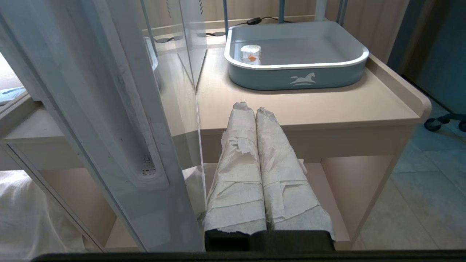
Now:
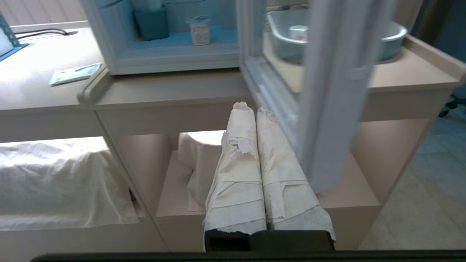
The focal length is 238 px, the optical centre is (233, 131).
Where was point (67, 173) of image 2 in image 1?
[8, 199]
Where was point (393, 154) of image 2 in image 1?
[362, 186]
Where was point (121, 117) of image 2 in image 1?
[37, 151]
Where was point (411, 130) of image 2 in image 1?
[377, 164]
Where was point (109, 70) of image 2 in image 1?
[31, 96]
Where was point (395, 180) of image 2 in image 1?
[364, 216]
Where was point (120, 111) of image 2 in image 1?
[34, 145]
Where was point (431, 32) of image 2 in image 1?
[424, 42]
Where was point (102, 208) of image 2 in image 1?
[46, 238]
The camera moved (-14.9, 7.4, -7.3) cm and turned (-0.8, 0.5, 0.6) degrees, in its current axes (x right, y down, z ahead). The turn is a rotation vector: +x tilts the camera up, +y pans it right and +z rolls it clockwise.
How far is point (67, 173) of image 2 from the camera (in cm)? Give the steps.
Match in image 1: (8, 199)
Lens distortion: small
With the camera's turn undone = (8, 199) rotated by (0.8, -0.5, -0.6) degrees = (6, 198)
Shift in x = 6 - 67 = -61 px
Pixels from centre = 6 - 233 = -227 px
Depth = (focal length × move right - pixels from centre × move ahead) / shift = (238 × (-14.9) - (-227) × (-7.3)) / (-61) = (-3546.2 - 1657.1) / (-61) = -5203.3 / (-61) = 85.3 cm
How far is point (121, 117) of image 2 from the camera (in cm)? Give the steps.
Match in image 1: (37, 151)
Lens distortion: small
With the camera's turn undone = (37, 151) rotated by (0.8, -0.5, -0.6) degrees = (34, 150)
Shift in x = 34 - 121 = -87 px
Pixels from centre = 34 - 233 = -199 px
Depth = (focal length × move right - pixels from centre × move ahead) / shift = (238 × (-14.9) - (-199) × (-7.3)) / (-87) = (-3546.2 - 1452.7) / (-87) = -4998.9 / (-87) = 57.5 cm
